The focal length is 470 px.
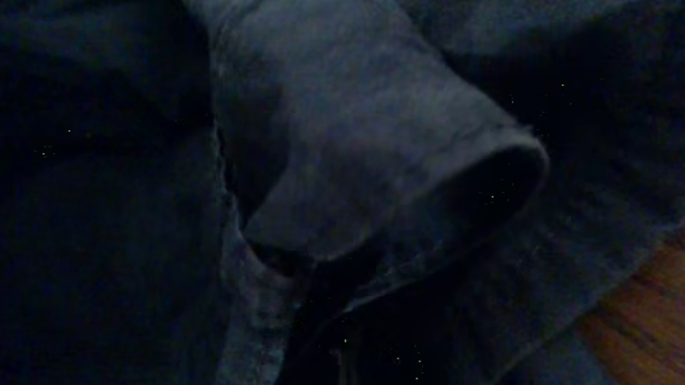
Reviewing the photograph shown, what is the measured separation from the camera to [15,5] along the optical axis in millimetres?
216

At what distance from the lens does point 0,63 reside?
8.08 inches

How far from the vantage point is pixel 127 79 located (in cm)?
20.7

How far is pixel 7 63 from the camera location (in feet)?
0.67

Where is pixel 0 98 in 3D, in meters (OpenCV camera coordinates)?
(-0.148, -0.041, 0.201)

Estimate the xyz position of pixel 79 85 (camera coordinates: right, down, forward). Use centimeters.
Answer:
(-11.6, -4.7, 20.4)

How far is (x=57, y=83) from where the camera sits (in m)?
0.20

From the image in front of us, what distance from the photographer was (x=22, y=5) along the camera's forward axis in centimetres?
21.7

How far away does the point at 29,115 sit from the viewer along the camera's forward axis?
0.659ft

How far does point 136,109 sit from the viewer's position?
0.21 m
